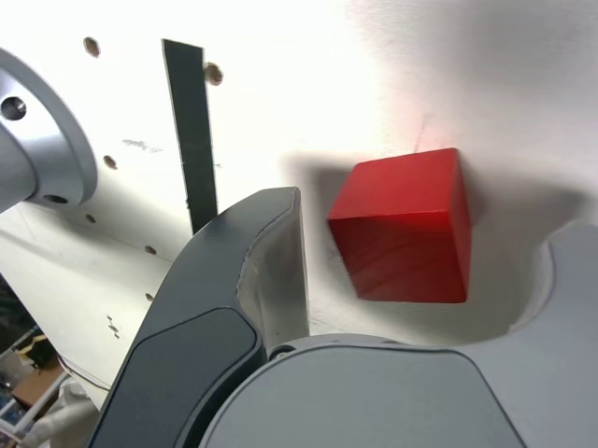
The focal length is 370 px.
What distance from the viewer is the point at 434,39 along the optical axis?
0.376 feet

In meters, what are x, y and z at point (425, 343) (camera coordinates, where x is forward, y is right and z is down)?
(0.206, 0.073, 0.067)

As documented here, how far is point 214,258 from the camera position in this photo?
89 mm

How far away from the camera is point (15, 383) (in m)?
2.568

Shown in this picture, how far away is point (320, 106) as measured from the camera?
14.3 centimetres

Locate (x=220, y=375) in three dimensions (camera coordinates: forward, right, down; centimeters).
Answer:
(6.3, -1.3, 2.6)

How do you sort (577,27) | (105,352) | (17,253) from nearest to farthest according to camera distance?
(577,27) < (17,253) < (105,352)

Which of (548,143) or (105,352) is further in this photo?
(105,352)

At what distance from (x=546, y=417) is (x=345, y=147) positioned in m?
0.117

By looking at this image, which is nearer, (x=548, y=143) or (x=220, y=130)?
(x=548, y=143)

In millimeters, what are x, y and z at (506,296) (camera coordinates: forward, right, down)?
(164, 96, 33)

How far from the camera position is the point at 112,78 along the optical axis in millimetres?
174

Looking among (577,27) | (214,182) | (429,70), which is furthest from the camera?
(214,182)

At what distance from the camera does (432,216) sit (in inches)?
4.20

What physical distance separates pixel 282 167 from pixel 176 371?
0.384 feet

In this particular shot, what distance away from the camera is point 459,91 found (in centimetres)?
12.1

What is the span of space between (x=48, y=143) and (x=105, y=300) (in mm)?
195

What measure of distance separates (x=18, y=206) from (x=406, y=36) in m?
0.321

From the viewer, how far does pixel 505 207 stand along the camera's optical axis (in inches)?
5.47

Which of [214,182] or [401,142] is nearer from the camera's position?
[401,142]

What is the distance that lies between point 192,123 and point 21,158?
0.106m

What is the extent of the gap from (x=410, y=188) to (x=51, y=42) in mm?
182

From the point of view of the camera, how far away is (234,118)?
161mm
